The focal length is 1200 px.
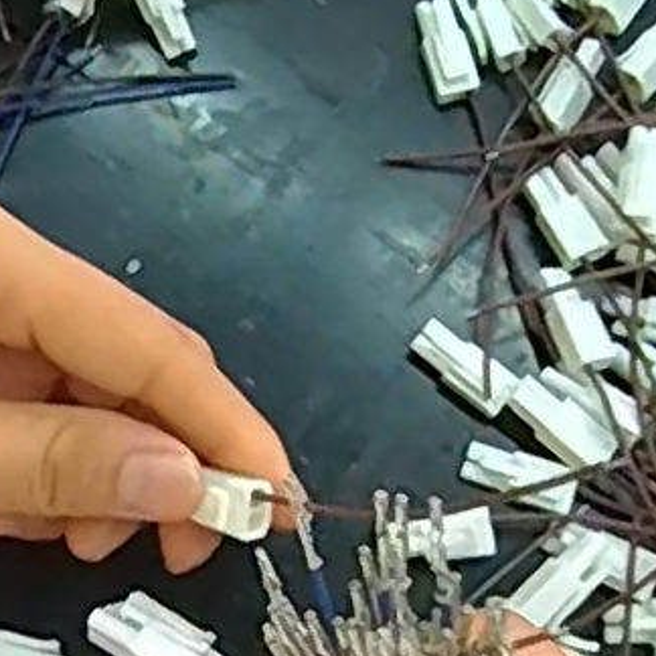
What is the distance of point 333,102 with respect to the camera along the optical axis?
300 mm

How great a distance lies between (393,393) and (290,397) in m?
0.024

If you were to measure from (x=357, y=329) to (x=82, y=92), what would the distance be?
0.297ft

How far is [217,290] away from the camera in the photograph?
0.285 m

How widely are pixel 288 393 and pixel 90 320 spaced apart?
76 mm

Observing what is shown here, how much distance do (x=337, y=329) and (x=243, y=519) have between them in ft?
0.241

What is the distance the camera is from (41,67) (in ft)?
0.966

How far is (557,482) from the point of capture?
10.55 inches

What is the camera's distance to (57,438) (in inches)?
8.37

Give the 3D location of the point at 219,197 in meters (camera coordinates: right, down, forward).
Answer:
(-0.026, -0.032, 0.291)

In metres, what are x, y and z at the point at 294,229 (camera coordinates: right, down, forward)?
(-0.008, -0.024, 0.289)

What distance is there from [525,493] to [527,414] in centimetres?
1.7

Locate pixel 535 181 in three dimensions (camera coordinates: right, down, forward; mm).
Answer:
(48, -34, 283)

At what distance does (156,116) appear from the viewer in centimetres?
29.6

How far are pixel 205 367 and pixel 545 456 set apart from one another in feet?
0.292

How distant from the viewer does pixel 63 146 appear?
0.959 ft

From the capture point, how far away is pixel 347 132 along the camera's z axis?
29.8 centimetres

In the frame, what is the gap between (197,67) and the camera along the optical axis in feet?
0.987
